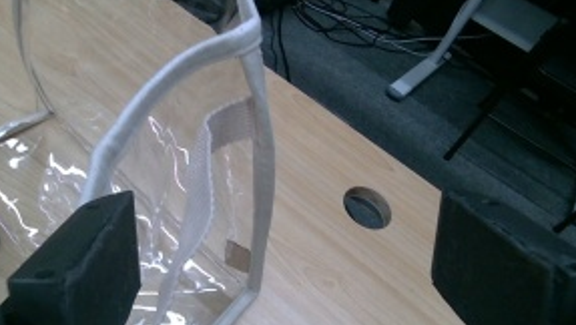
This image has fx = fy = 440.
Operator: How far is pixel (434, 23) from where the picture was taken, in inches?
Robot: Around 80.9 inches.
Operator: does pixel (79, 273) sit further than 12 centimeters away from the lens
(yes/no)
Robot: no
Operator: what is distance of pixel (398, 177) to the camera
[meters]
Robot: Estimated at 0.461 meters.
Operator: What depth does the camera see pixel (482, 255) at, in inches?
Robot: Roughly 3.3 inches from the viewpoint.
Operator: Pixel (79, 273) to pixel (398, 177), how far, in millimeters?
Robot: Best guess: 423 millimeters.
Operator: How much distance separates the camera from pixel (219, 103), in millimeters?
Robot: Maybe 194 millimeters.
